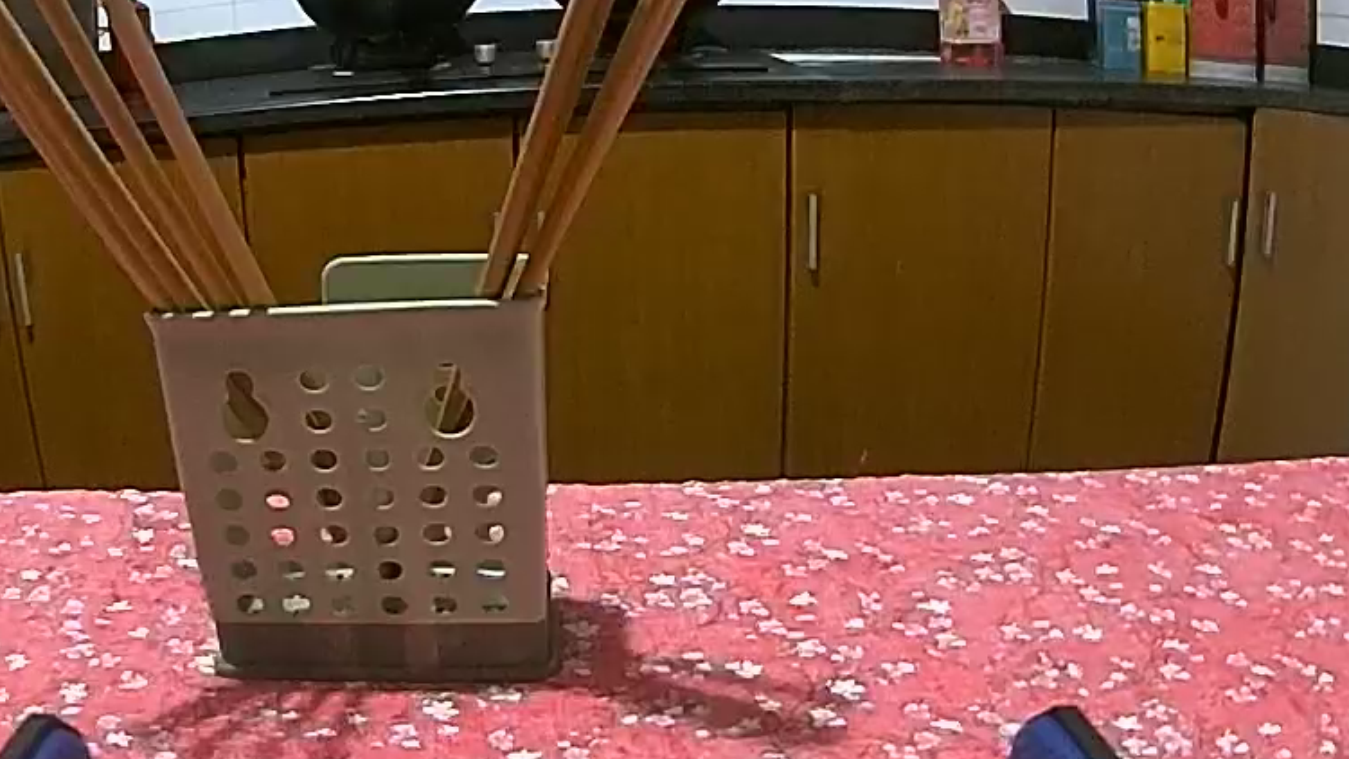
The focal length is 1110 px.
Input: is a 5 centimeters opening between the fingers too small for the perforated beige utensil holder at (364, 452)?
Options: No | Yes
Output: Yes
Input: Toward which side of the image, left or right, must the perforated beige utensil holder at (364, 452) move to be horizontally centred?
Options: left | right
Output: right
